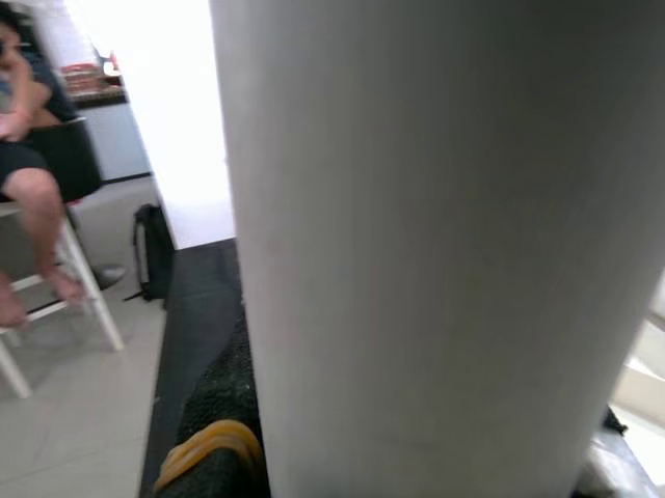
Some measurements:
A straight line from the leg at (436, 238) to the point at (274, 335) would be 3 cm long.
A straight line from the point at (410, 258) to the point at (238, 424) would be 4 cm long.
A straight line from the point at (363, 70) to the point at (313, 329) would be 3 cm long.
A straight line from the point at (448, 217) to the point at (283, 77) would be 2 cm long.
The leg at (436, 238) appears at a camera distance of 4 cm.
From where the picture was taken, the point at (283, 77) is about 4 cm away.
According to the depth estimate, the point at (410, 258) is 5 cm from the camera.
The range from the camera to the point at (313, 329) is 5 cm.
